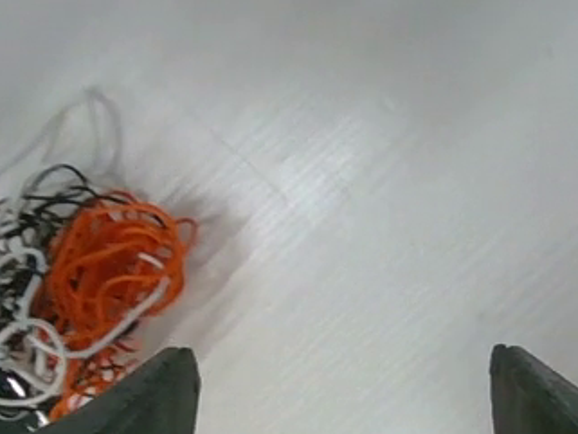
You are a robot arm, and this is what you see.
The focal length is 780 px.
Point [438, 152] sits 11in from the camera.
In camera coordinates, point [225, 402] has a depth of 12in.
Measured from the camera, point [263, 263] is 11in away.
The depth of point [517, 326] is 10in.
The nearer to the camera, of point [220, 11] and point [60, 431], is point [60, 431].
